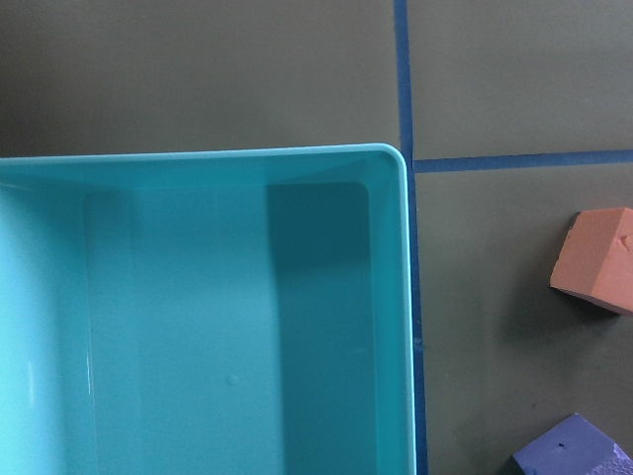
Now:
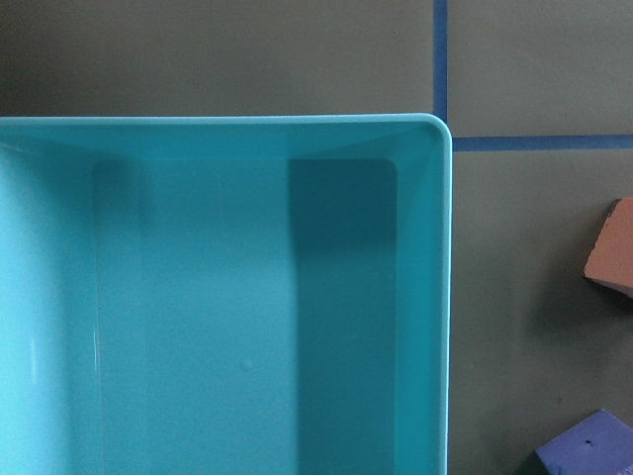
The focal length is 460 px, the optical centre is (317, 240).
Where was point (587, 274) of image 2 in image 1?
[552, 284]
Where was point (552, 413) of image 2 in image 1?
[527, 418]
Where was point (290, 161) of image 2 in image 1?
[268, 187]
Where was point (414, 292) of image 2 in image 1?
[386, 306]
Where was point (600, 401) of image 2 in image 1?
[573, 405]
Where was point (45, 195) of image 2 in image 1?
[40, 226]
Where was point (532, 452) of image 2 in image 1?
[510, 457]
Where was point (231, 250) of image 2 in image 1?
[216, 272]
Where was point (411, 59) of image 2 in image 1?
[378, 89]
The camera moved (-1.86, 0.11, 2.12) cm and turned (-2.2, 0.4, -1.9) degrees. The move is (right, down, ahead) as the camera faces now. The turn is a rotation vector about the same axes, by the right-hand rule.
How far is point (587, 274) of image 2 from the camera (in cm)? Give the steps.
Match in image 1: (552, 284)
Lens distortion: small
Corrected for the turn = (552, 284) rotated by (2.2, -0.4, 1.9) degrees = (546, 274)
Disparity in x = 546 - 587 = -41 px
Pixels from centre = 546 - 317 = 229 px
Depth = (focal length · move right - pixels from centre · move ahead) / disparity = (460 · (-1.86) - 229 · 2.12) / (-41) = (-855.6 - 485.48) / (-41) = -1341.08 / (-41) = 32.7 cm
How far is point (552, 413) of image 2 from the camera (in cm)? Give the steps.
Match in image 1: (527, 418)
Lens distortion: small
Corrected for the turn = (527, 418) rotated by (2.2, -0.4, 1.9) degrees = (515, 404)
Disparity in x = 515 - 552 = -37 px
Pixels from centre = 515 - 317 = 198 px
Depth = (focal length · move right - pixels from centre · move ahead) / disparity = (460 · (-1.86) - 198 · 2.12) / (-37) = (-855.6 - 419.76) / (-37) = -1275.36 / (-37) = 34.5 cm
